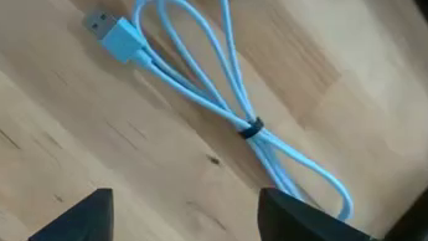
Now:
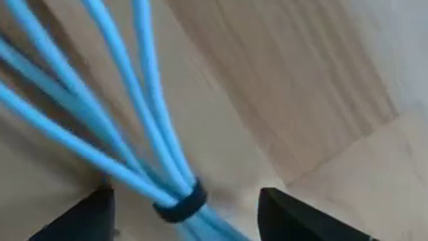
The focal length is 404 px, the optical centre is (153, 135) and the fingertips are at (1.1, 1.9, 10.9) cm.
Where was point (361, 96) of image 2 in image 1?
[320, 67]
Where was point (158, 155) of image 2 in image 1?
[239, 103]
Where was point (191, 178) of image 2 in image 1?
[255, 115]
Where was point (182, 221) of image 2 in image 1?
[250, 137]
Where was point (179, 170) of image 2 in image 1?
[249, 110]
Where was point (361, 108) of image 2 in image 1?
[322, 74]
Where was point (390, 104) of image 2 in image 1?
[335, 70]
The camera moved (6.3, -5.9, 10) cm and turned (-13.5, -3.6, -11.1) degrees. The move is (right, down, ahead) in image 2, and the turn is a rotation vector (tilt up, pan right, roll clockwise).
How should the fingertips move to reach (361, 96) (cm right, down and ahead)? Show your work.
In image 1: (320, 67)
Lens distortion: small
Corrected for the turn = (320, 67) rotated by (13.5, 3.6, 11.1) degrees = (383, 0)
Disparity in y = 0 − 96 = -96 px
Pixels from centre = 0 − 135 = -135 px
Depth = (focal length × move down − pixels from centre × move ahead) / disparity = (404 × (-5.9) − (-135) × 10) / (-96) = (-2383.6 − (-1350)) / (-96) = -1033.6 / (-96) = 10.8 cm
Right of the camera = (x − centre x) × depth / focal length = (361 − 153) × 10.8 / 404 = 5.6 cm
Down from the camera = (y − centre y) × depth / focal length = (96 − 135) × 10.8 / 404 = -1.0 cm
Offset = (right, down, depth) − fingertips = (5.6, -1.0, 10.8) − (1.1, 1.9, 10.9) = (4.5, -2.9, -0.1) cm
Would closing now pinch that exact spot? no
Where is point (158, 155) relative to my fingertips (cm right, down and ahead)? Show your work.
In image 1: (239, 103)
Lens distortion: small
Corrected for the turn = (239, 103) rotated by (13.5, 3.6, 11.1) degrees = (285, 24)
Disparity in y = 24 − 155 = -131 px
Pixels from centre = 24 − 135 = -111 px
Depth = (focal length × move down − pixels from centre × move ahead) / disparity = (404 × (-5.9) − (-111) × 10) / (-131) = (-2383.6 − (-1110)) / (-131) = -1273.6 / (-131) = 9.7 cm
Right of the camera = (x − centre x) × depth / focal length = (158 − 153) × 9.7 / 404 = 0.1 cm
Down from the camera = (y − centre y) × depth / focal length = (155 − 135) × 9.7 / 404 = 0.5 cm
Offset = (right, down, depth) − fingertips = (0.1, 0.5, 9.7) − (1.1, 1.9, 10.9) = (-1.0, -1.4, -1.2) cm
Would closing now pinch that exact spot? maybe
